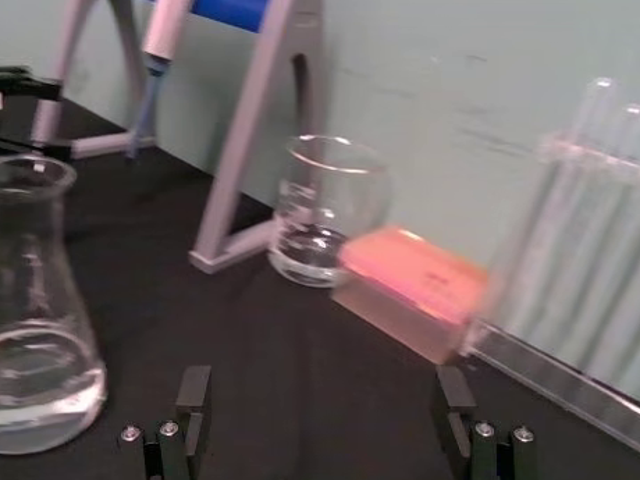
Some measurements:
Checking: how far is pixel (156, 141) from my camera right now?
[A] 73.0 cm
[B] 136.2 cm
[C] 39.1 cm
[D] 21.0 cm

[A]

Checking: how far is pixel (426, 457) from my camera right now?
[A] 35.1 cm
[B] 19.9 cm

[A]

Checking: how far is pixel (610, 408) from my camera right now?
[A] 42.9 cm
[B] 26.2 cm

[A]

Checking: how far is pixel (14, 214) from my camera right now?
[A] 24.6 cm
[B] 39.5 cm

[A]

